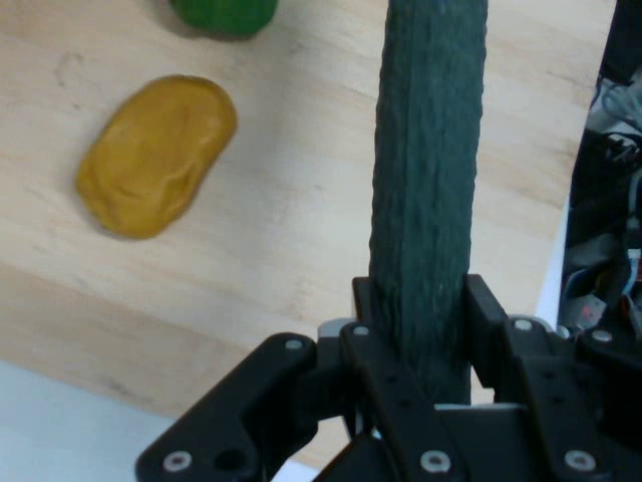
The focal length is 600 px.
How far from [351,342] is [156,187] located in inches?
7.34

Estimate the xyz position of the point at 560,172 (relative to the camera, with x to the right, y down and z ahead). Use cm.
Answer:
(15.0, -4.3, 38.4)

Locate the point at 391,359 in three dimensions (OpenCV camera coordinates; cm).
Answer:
(1.5, 2.5, 12.9)

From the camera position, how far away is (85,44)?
351 mm

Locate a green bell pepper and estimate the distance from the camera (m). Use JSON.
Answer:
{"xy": [226, 15], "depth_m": 0.338}

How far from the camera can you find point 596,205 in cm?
70.5

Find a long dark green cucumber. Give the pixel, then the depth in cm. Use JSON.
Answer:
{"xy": [430, 171], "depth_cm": 17.6}

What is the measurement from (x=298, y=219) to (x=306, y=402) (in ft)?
0.691

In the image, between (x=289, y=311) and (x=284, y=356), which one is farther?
(x=289, y=311)

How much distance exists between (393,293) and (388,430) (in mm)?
75

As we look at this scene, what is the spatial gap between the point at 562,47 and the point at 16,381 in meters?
0.381

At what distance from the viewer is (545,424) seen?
0.338 feet

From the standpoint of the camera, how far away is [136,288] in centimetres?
32.2

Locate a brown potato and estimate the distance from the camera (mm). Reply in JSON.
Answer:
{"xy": [155, 153], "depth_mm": 297}

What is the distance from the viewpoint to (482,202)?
0.370 meters

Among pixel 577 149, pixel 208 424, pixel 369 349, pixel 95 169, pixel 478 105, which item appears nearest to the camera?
pixel 208 424

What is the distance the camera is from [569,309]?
668 mm

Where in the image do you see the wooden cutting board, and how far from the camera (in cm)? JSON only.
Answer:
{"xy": [282, 231], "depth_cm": 34.3}

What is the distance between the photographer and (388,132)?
183 mm

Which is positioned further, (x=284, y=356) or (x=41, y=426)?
(x=41, y=426)

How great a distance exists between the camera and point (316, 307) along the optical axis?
33.6 centimetres
